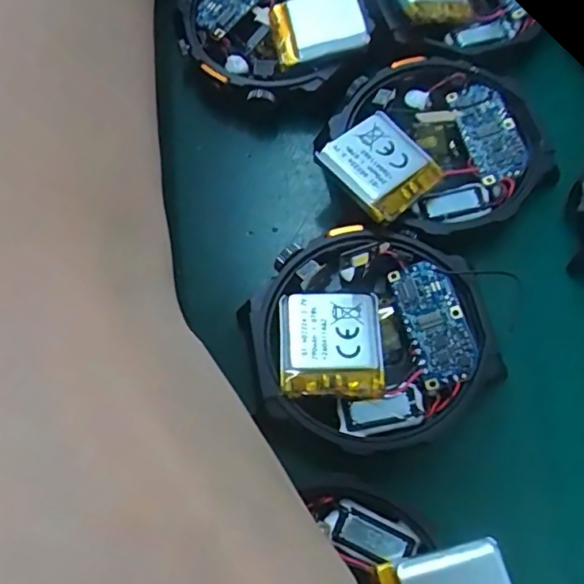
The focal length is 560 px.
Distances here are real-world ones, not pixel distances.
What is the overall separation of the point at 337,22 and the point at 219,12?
0.108 feet

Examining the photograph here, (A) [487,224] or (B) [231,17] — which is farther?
(B) [231,17]

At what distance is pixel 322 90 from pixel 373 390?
80mm

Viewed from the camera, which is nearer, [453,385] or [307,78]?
[453,385]

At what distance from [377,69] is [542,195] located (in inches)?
2.00

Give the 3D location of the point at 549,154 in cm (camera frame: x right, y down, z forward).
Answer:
(6.1, -3.2, 13.3)

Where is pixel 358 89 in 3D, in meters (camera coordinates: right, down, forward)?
(0.017, -0.052, 0.143)

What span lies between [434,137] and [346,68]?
0.094 ft

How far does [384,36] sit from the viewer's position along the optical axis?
0.150 meters

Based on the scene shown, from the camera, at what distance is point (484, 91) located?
140mm

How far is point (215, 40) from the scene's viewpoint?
153 mm

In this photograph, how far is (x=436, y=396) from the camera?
11.7cm

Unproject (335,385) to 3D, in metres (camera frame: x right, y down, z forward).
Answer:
(0.009, 0.019, 0.115)

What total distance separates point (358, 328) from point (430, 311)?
0.053 feet

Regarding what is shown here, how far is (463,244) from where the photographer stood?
0.417ft

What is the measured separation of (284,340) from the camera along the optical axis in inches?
4.69

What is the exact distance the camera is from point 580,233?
5.16 inches

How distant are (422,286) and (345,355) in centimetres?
2.3

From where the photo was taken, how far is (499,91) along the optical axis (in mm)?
139

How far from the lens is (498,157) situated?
134 millimetres

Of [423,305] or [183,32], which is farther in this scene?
[183,32]
